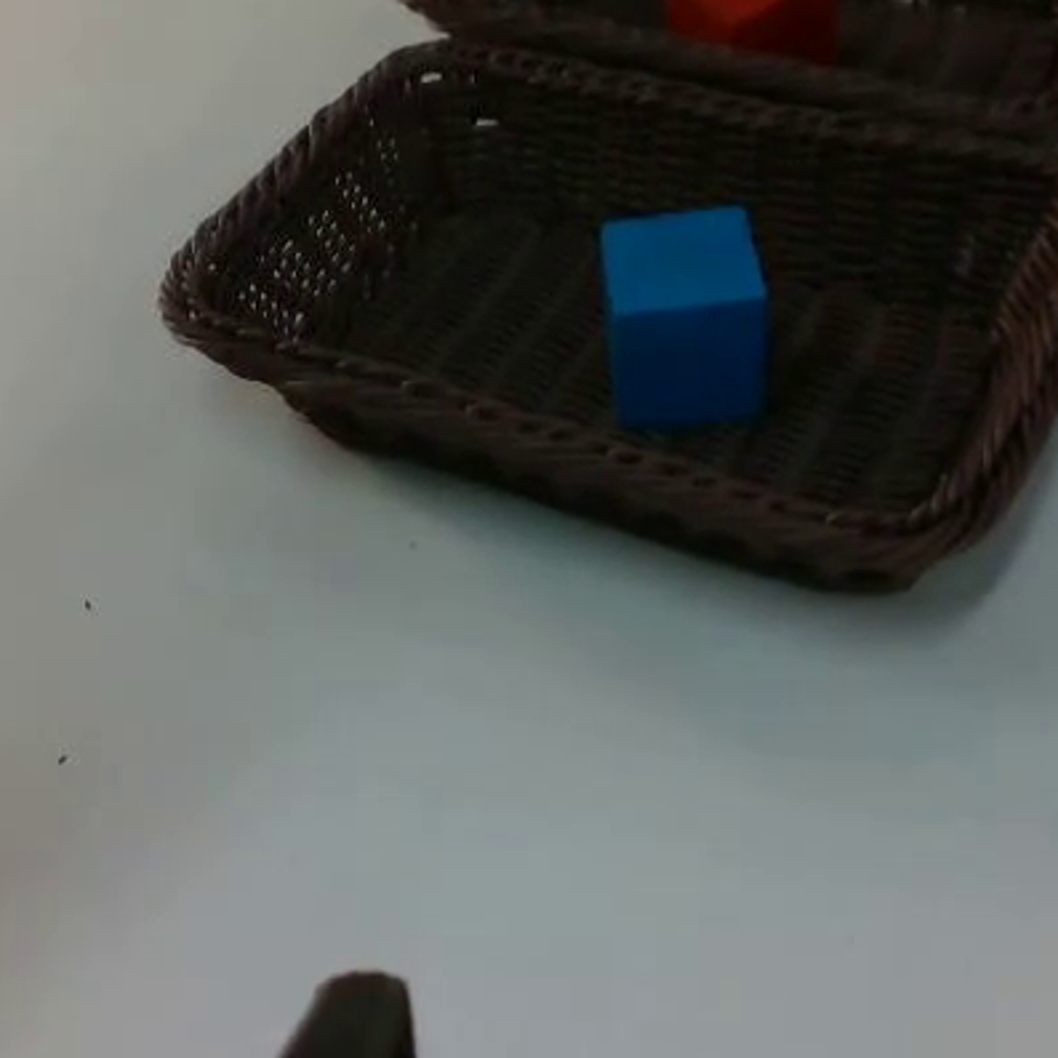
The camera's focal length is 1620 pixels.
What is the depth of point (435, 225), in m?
0.64
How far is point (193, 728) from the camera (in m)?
0.51
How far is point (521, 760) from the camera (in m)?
0.48
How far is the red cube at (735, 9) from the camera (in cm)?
62.5
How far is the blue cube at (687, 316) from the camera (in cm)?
53.7
